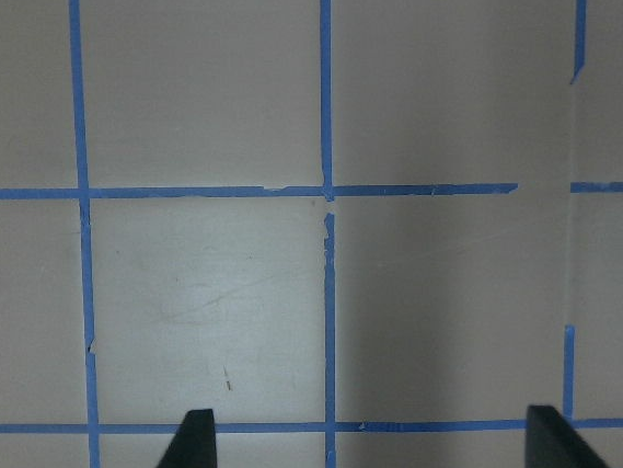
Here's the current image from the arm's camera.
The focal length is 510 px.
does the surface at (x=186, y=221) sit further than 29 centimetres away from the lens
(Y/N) Y
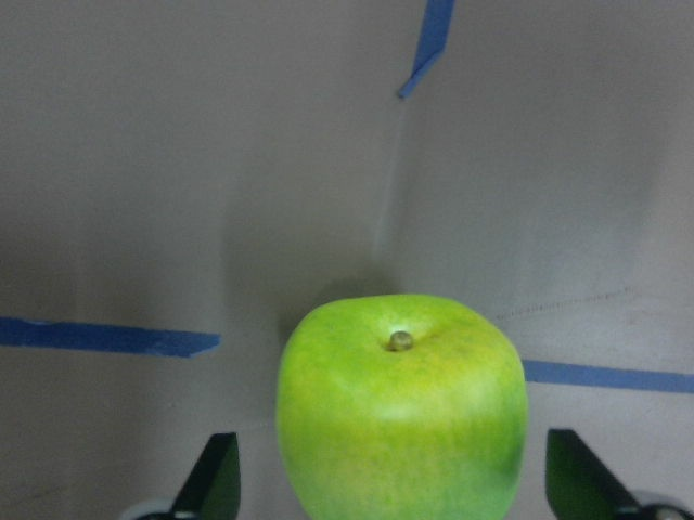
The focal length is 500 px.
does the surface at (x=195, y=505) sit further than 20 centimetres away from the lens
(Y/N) N
